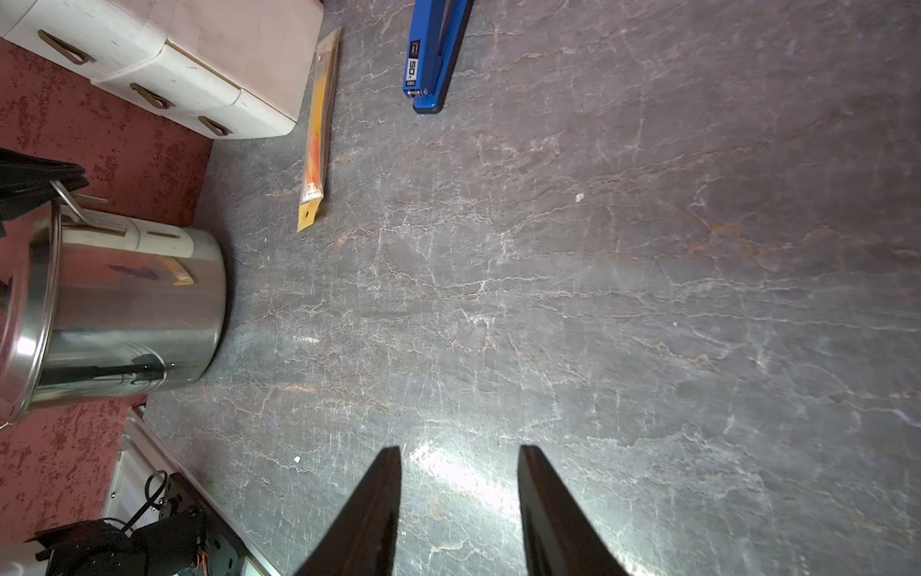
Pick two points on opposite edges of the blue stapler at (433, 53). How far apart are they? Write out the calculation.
Real size ≈ 5.2 cm
Edge pixels: (407, 49), (456, 58)
Apparent size = √((456 - 407)² + (58 - 49)²) = 50 px
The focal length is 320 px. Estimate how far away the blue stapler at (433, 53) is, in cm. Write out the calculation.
Depth = focal length × real size / apparent size = 320 × 5.2 / 50 = 33.3 cm
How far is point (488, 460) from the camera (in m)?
0.271
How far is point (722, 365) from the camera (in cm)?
20.7
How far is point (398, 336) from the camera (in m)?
0.332
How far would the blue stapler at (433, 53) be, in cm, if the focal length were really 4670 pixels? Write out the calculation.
Depth = focal length × real size / apparent size = 4670 × 5.2 / 50 = 485.7 cm
